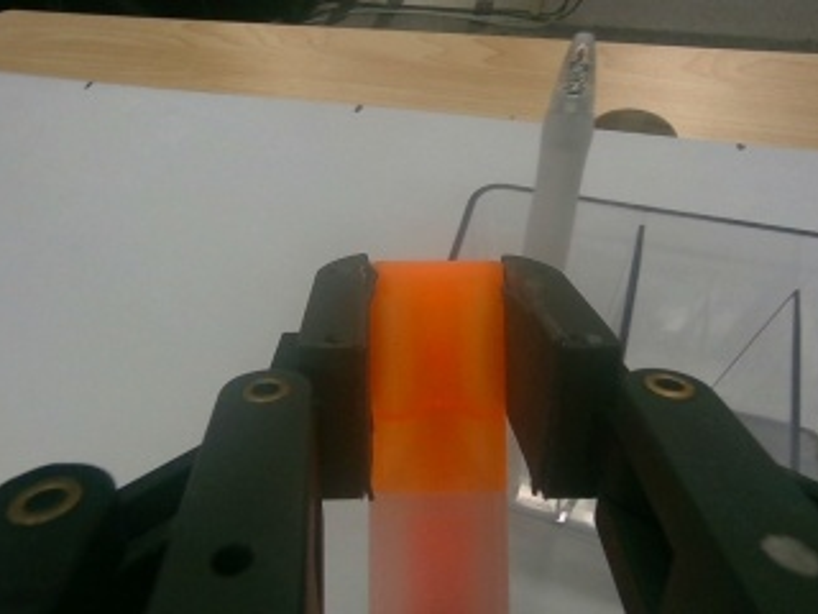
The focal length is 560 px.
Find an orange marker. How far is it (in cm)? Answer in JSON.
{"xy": [435, 372], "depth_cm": 9.7}
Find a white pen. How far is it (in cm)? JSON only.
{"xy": [555, 165], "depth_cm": 12.8}
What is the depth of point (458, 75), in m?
0.356
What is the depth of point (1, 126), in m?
0.365
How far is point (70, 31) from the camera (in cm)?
45.5
